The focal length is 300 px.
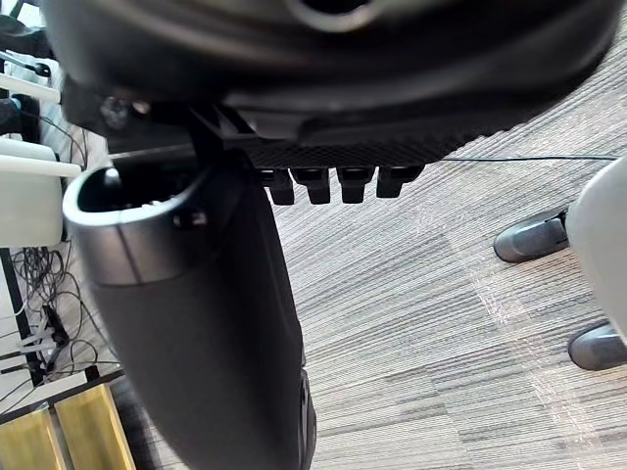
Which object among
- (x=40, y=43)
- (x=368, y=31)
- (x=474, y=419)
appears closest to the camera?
(x=368, y=31)

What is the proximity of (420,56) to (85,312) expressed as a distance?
5.128ft

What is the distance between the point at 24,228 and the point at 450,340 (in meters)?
1.506

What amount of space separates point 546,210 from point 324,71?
56.7 centimetres

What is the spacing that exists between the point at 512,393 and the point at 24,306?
6.923 feet

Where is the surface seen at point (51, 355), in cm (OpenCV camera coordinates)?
(-120.9, 52.4, 130.3)

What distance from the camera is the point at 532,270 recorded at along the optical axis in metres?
0.485

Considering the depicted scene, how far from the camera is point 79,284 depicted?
1225 mm

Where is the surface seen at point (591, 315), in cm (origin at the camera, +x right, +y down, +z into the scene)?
(42.2, 11.8, 45.1)

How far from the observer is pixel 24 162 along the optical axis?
998 millimetres

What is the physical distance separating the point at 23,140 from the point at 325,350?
1569mm

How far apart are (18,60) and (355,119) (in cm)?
185.0

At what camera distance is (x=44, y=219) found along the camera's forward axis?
1152 mm

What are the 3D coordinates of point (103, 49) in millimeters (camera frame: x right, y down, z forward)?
(-26, -23, 35)

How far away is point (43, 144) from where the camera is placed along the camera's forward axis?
127.9cm

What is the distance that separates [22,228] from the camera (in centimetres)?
110.2

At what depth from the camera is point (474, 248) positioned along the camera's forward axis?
52.3 centimetres

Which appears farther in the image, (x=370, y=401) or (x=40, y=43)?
(x=40, y=43)

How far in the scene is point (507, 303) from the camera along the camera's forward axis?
19.80 inches

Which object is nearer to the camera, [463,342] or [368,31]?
[368,31]

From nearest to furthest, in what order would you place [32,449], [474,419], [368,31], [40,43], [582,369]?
[368,31] < [582,369] < [474,419] < [32,449] < [40,43]

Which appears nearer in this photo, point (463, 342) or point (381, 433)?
point (463, 342)

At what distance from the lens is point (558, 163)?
461mm
